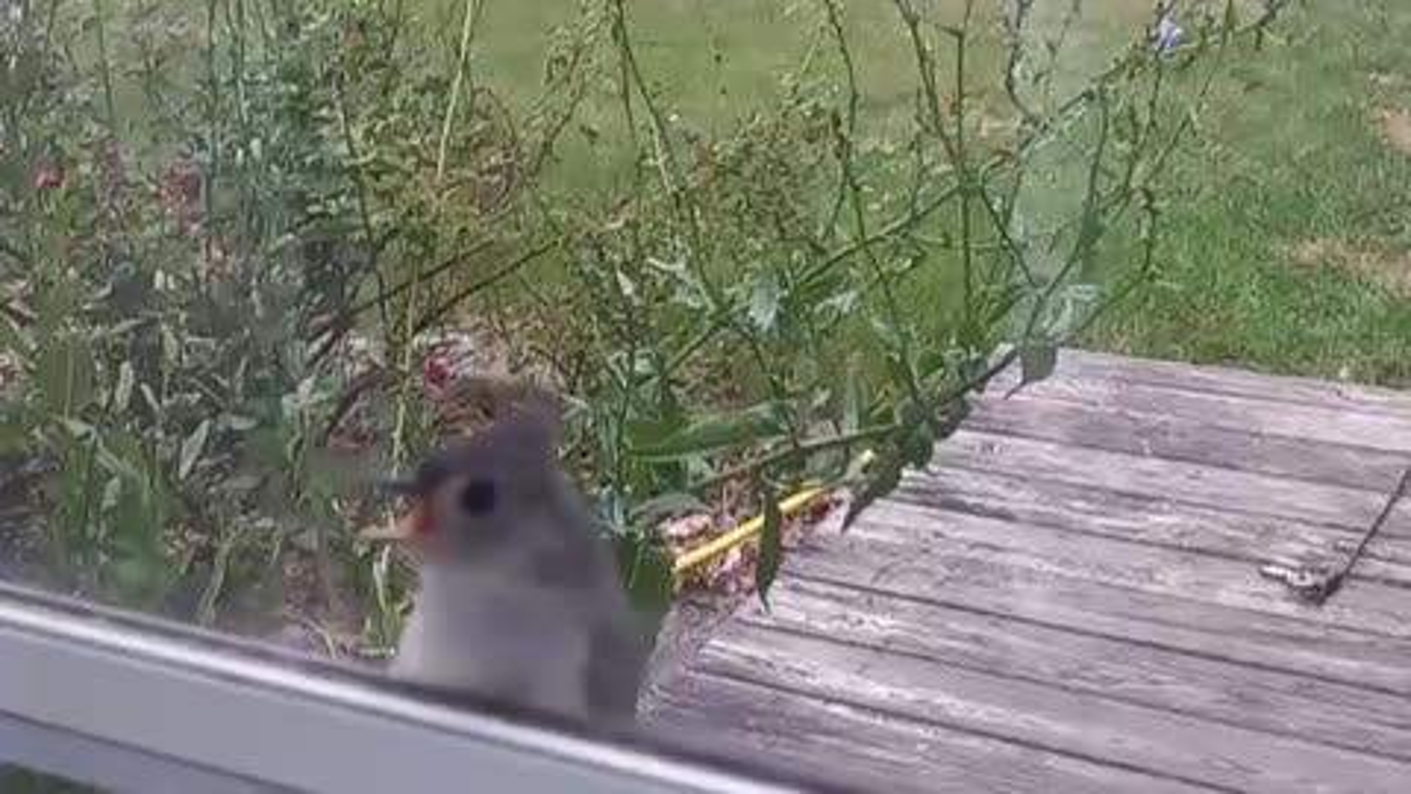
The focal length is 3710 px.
Prompt: Estimate how far from the lens the tufted titmouse seen at (515, 580) is. Give it in cm.
Response: 115.5 centimetres

Prompt: The tufted titmouse seen at (515, 580) — how wide is it in reality in cm?
Response: 6.9 centimetres

